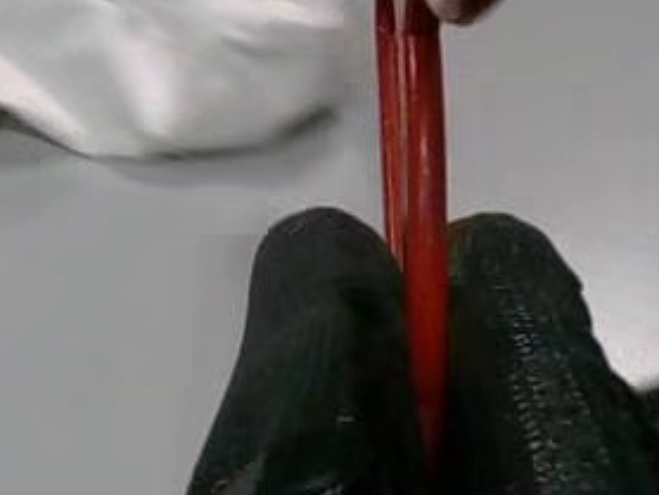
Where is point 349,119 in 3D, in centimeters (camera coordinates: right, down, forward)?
(0.6, -4.0, 30.2)

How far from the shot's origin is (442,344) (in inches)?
2.92

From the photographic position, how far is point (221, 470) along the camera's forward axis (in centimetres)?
6.4

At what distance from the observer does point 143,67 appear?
0.964 ft

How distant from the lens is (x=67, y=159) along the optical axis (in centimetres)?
30.0

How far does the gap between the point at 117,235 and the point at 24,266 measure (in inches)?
1.01

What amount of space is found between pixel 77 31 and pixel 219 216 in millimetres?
84

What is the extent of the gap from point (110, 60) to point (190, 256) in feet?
0.256

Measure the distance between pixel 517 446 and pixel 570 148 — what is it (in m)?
0.231

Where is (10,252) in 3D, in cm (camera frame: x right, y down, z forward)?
(-8.8, 0.1, 26.8)

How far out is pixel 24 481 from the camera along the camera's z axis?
0.687 ft

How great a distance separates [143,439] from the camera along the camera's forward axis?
214mm

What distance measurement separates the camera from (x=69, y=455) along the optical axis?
21.3cm

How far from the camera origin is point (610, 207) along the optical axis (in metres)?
0.261

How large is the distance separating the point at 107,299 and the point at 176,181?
0.167 ft

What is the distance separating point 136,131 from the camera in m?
0.292

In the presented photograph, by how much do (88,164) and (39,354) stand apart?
7.9 cm

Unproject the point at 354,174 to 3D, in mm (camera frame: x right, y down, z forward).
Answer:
(7, -21, 280)
